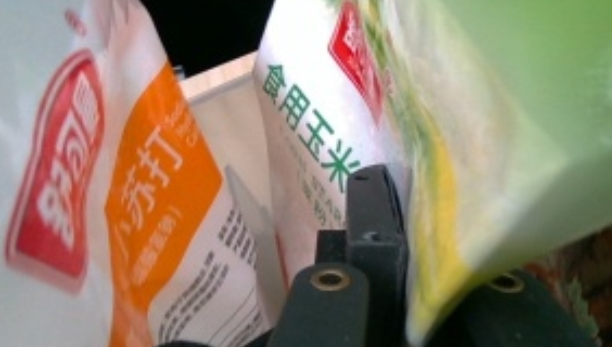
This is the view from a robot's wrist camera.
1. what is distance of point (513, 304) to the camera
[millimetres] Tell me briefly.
About 63 millimetres from the camera.
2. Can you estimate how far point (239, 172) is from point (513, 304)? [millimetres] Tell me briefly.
Around 166 millimetres.
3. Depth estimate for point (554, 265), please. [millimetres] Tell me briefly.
It's about 160 millimetres away.
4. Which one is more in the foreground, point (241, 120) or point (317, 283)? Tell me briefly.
The nearer one is point (317, 283).
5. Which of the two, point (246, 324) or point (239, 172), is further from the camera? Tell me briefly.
Point (239, 172) is farther.
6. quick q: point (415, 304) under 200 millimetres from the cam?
yes
